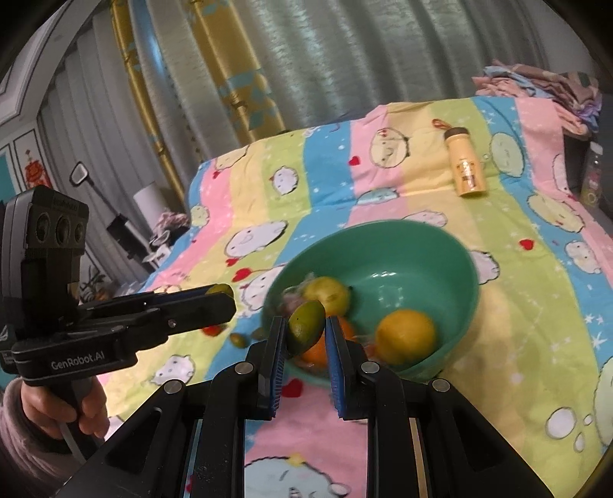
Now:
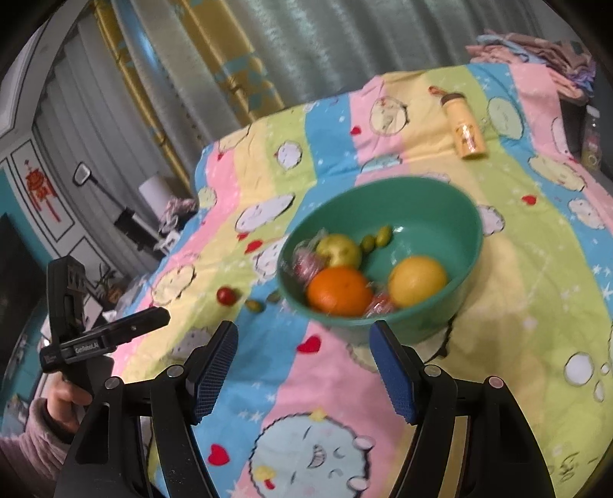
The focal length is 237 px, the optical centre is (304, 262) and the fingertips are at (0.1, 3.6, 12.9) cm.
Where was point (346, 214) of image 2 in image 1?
[337, 254]
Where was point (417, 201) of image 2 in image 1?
[412, 247]
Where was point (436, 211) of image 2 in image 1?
[430, 259]
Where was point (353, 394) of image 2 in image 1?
[332, 442]
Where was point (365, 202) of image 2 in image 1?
[358, 243]
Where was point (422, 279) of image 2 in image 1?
[411, 335]
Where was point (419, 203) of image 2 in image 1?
[414, 249]
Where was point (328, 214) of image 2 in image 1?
[319, 253]
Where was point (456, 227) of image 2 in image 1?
[450, 278]
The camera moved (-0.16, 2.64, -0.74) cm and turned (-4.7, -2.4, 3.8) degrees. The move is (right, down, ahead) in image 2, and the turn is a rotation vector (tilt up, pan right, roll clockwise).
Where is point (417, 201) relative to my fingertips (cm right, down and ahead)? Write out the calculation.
Same point in image 1: (412, 247)
Lens distortion: too large to triangulate
Depth: about 25.9 cm
Right of the camera: about 13.8 cm
Down from the camera: about -7.4 cm
From the fingertips = (right, down, depth) - fingertips = (13.8, -7.4, 25.9) - (0.1, 3.6, 12.9) = (13.7, -11.0, 13.0) cm
Would closing now pinch that exact spot? no
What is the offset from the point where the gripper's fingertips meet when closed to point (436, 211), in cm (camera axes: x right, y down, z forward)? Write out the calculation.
Same point in image 1: (430, 259)
Lens distortion: too large to triangulate
Depth: about 24.0 cm
Right of the camera: about 15.3 cm
Down from the camera: about -5.9 cm
From the fingertips = (right, down, depth) - fingertips = (15.3, -5.9, 24.0) - (0.1, 3.6, 12.9) = (15.2, -9.5, 11.1) cm
Would closing now pinch that exact spot? no
